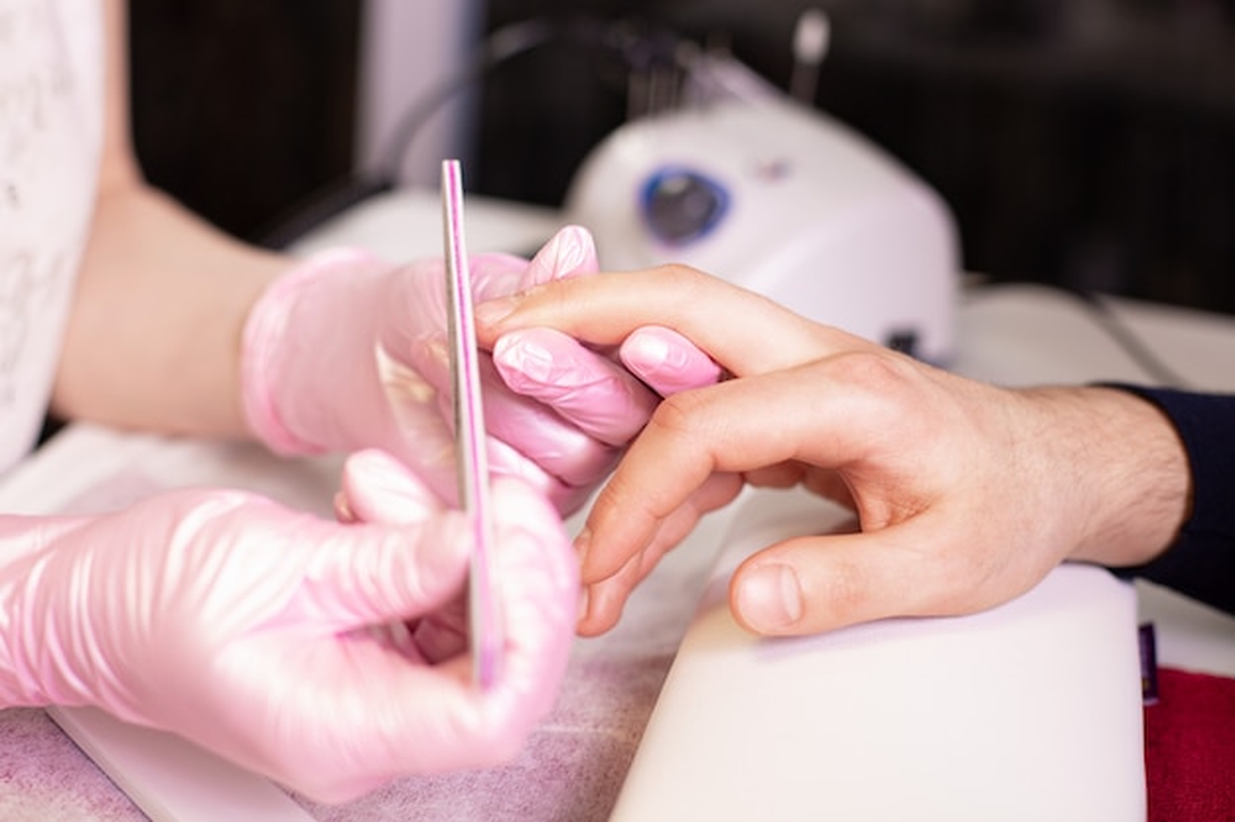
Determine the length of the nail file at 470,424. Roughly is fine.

146 millimetres

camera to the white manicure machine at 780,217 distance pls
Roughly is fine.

973 millimetres

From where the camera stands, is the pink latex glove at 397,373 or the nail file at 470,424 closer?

the nail file

